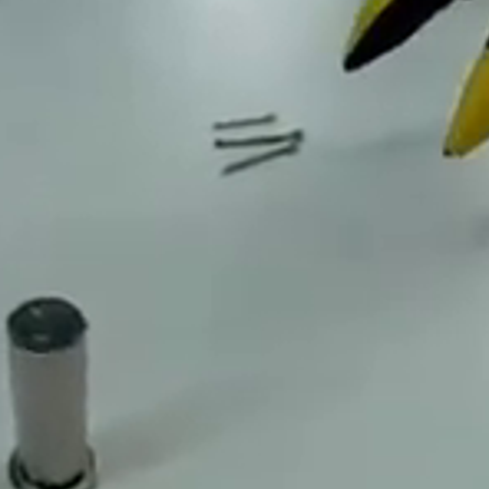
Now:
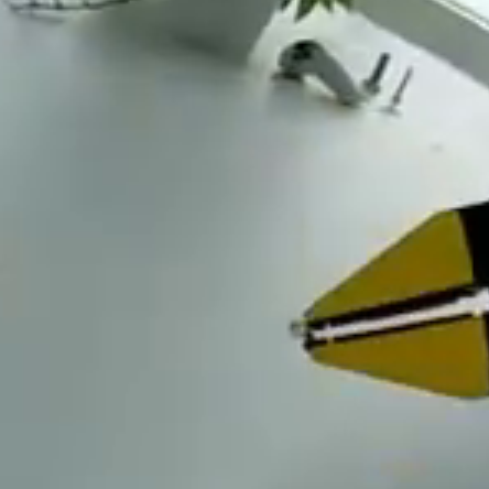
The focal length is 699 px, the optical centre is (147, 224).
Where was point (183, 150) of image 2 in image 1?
[459, 52]
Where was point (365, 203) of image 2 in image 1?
out of view
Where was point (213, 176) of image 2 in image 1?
out of view
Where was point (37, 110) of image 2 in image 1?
[318, 21]
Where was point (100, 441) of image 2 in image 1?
[415, 283]
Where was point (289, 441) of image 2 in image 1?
out of view
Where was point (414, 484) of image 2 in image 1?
out of view
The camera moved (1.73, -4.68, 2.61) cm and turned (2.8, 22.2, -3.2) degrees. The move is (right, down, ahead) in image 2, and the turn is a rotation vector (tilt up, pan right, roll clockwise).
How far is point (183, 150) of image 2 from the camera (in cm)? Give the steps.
Same point in image 1: (459, 52)
Lens distortion: too large to triangulate
Depth by eye ~ 57.5 cm
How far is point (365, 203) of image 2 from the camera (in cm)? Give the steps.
Same point in image 1: out of view, so can't triangulate
Depth by eye ~ 62.8 cm
